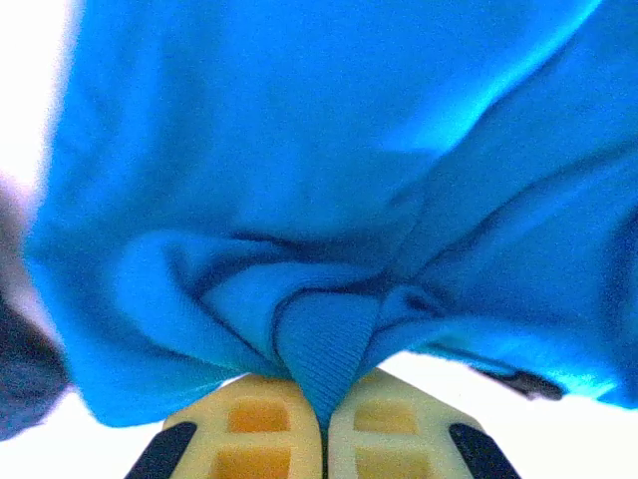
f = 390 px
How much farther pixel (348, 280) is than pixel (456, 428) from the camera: forty-three millimetres.
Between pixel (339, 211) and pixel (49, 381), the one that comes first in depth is pixel (339, 211).
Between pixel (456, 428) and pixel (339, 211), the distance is sixty-one millimetres.
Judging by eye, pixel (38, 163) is one hundred fourteen millimetres from the camera.
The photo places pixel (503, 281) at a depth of one hundred eleven millimetres.
